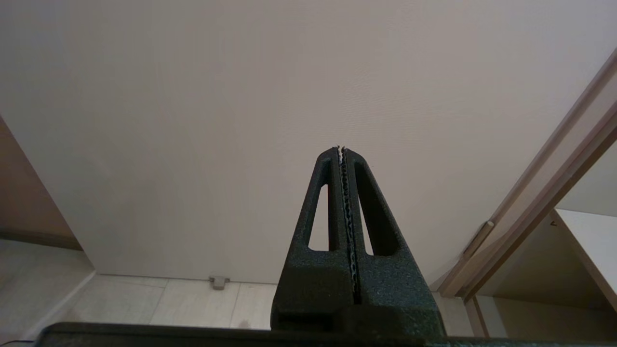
How far back from the lens is the point at <87, 85>? I need it in centimetres. Tell me briefly.
From where the picture was taken, the point at <87, 85> is about 48.0 cm away.
Estimate how far from the lens the point at <69, 58> is. I need it in centimetres. Tell me briefly.
The range from the camera to the point at <69, 58> is 45.2 cm.
Give me the range from the camera to the point at <308, 133>. I need it in centimetres. Tell me briefly.
The estimated depth of the point at <308, 133> from the camera is 53.8 cm.
distance from camera to the point at <21, 322>? I need it in centimetres. Tell me briefly.
Measured from the camera, the point at <21, 322> is 76.3 cm away.
the depth at the point at <447, 20>? I need it in centimetres. Tell me briefly.
Measured from the camera, the point at <447, 20> is 41.3 cm away.
Can you tell how far the point at <116, 75> is from the camera? I need it in centimetres. Tell me briefly.
The depth of the point at <116, 75> is 46.9 cm.
Distance of the point at <244, 32> from the lens? I need it in centimetres. Tell me briefly.
The point at <244, 32> sits 42.7 cm from the camera.
